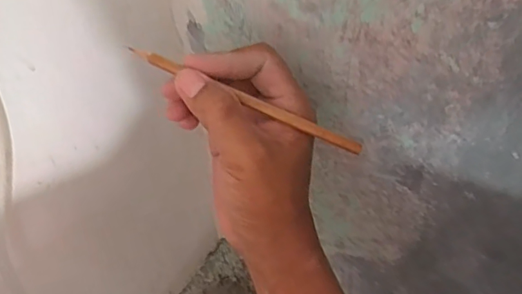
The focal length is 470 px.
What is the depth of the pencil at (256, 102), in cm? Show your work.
Edges: (126, 47), (361, 149)
Actual size across the line of sight ≈ 15.2 cm
Apparent size = √((361 - 126)² + (149 - 47)²) = 256 px
Depth = focal length · actual size / apparent size = 470 · 15.2 / 256 = 27.9 cm
